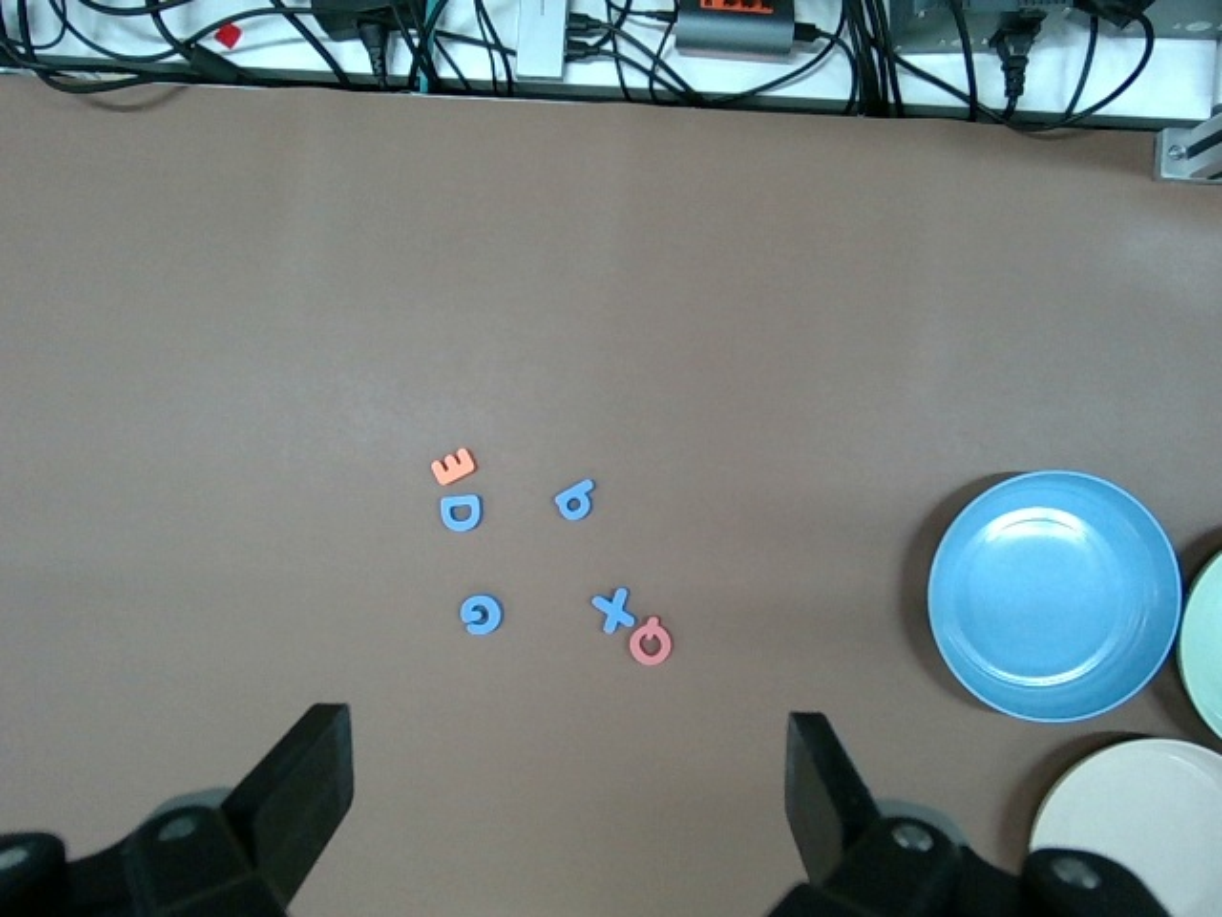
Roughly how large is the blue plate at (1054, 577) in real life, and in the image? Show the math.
Actual span ≈ 19.4 cm
Opposite edges: (928, 597), (1180, 597)
Span in the image = 1180 − 928 = 252 px
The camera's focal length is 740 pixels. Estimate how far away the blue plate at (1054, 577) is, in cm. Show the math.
Depth = focal length × actual span ÷ span in the image = 740 × 19.4 ÷ 252 = 57.0 cm
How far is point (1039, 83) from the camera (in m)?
0.598
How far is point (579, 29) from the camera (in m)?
0.605
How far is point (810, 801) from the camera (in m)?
0.131
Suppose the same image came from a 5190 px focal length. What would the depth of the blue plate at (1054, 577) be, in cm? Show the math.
Depth = focal length × actual span ÷ span in the image = 5190 × 19.4 ÷ 252 = 399.5 cm
